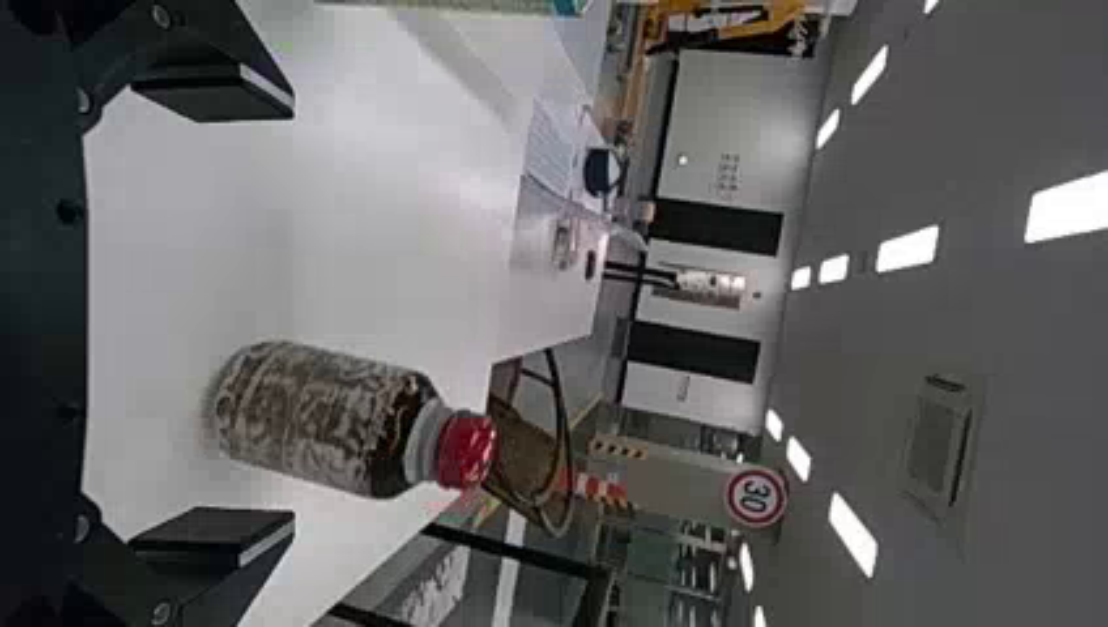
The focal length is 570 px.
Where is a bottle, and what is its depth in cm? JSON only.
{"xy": [335, 419], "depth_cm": 25.6}
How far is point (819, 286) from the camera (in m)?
6.601
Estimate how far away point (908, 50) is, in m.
5.021
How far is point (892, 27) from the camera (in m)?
5.574
